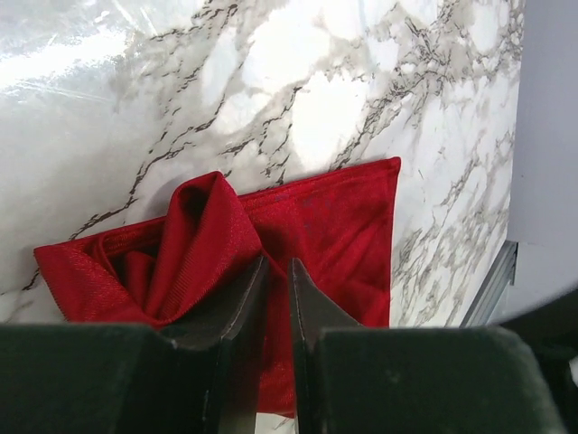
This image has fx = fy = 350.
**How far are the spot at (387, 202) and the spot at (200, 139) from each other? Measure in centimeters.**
approx 14.4 centimeters

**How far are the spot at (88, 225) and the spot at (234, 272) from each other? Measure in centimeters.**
approx 4.7 centimeters

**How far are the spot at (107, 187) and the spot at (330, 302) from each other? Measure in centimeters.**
approx 7.3 centimeters

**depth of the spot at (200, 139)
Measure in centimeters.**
12.4 centimeters from the camera.

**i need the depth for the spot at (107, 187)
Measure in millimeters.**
Close to 104 millimeters.

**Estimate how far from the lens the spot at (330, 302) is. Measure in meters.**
I'd estimate 0.095 meters.

